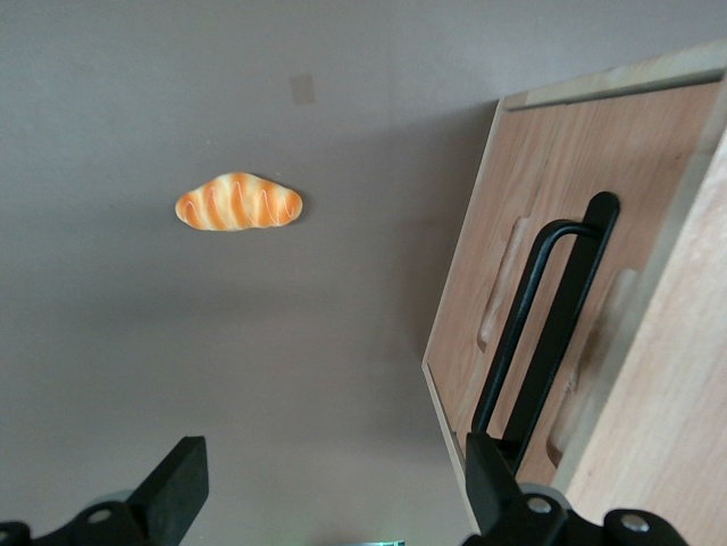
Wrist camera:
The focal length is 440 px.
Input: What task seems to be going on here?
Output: The gripper seems to be reaching for the black handle, perhaps to open or pull what it is attached to.
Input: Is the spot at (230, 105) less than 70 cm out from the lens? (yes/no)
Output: Yes.
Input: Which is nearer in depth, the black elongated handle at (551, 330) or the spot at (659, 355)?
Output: Going with the spot at (659, 355).
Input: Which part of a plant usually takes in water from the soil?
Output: The roots
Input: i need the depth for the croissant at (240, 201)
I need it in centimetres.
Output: 47.0 cm from the camera.
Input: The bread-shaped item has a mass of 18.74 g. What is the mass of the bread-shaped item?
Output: The bread-shaped item has a mass of 18.74 g.
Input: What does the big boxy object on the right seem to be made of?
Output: It seems to be made of light-coloured wood.
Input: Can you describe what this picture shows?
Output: A black two-fingered gripper is in front of a plain grey surface, with a wooden box or cabinet with a black handle on the right and a small orange-and-cream bread-shaped item on the left.
